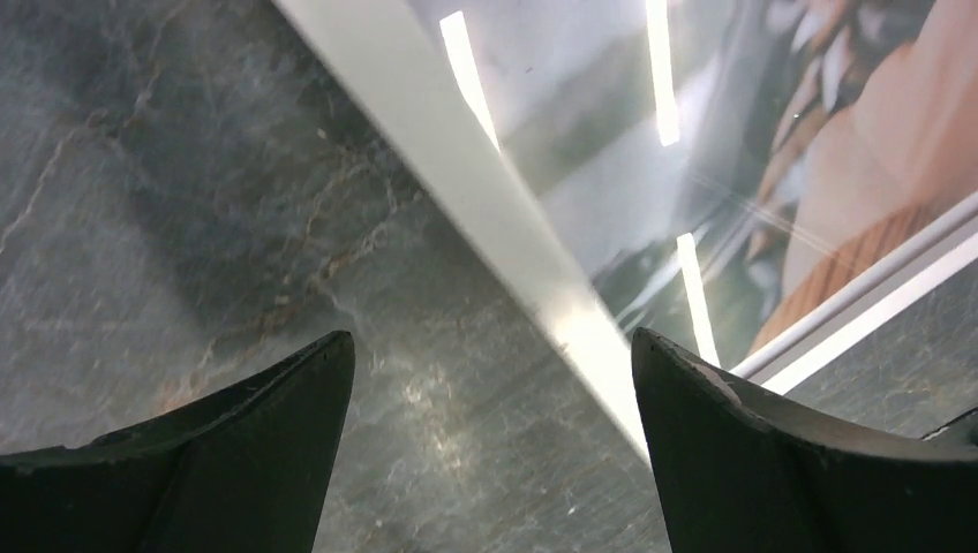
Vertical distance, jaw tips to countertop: 2.4 centimetres.
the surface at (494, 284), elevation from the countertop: 0.0 centimetres.
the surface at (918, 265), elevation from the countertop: 1.6 centimetres.
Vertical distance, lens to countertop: 13.3 centimetres.
